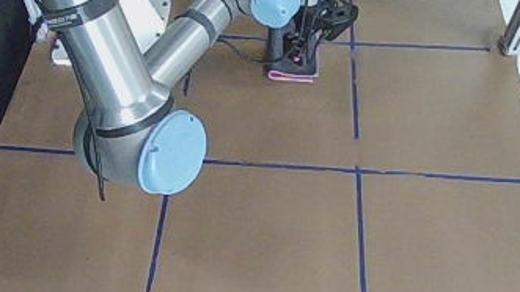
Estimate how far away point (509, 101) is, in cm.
135.0
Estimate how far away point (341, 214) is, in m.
1.176
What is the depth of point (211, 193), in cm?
120.0
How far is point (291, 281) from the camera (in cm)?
108.9
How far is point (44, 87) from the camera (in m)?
1.372
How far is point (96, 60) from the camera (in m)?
0.710
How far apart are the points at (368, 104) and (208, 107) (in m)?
0.372
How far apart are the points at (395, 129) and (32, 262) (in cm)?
81.4
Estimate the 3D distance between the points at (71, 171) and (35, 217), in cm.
12.5
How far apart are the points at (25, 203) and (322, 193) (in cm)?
60.9
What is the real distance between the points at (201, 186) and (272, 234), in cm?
18.7
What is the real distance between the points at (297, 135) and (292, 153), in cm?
5.3
